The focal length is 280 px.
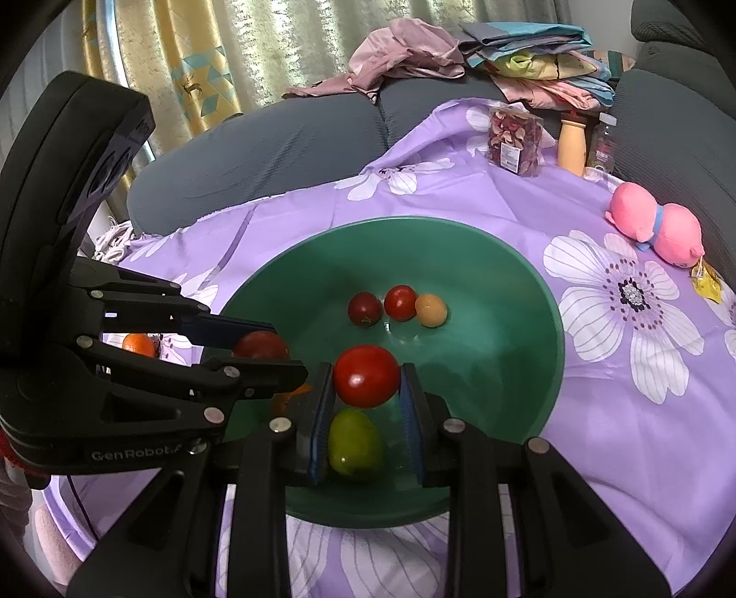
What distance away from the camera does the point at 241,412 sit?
142mm

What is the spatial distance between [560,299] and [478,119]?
1.386 feet

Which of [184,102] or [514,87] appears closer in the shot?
[514,87]

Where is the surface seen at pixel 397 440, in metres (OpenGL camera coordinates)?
(0.017, -0.089, -0.165)

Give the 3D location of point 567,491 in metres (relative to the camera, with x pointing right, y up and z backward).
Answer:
(0.051, -0.049, -0.047)

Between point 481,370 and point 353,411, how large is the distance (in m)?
0.093

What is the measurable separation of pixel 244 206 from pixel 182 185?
0.232 m

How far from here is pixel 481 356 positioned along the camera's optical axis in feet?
0.622

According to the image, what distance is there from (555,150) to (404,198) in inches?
16.13

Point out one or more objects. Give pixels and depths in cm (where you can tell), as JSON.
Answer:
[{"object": "partly hidden orange fruit", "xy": [283, 400]}, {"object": "green fruit", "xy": [355, 443], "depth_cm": 13.9}, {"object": "bright red tomato", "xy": [367, 376], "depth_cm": 10.6}, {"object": "green bowl", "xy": [515, 276], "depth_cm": 15.5}]

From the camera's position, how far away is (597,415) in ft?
0.451

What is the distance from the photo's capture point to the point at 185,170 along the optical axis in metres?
0.548

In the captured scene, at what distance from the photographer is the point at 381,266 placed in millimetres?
237

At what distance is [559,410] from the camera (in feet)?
0.496

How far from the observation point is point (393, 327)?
9.14 inches

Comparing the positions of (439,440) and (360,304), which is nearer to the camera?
(439,440)

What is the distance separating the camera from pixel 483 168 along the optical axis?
38.1cm

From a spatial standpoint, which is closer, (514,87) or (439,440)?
(439,440)
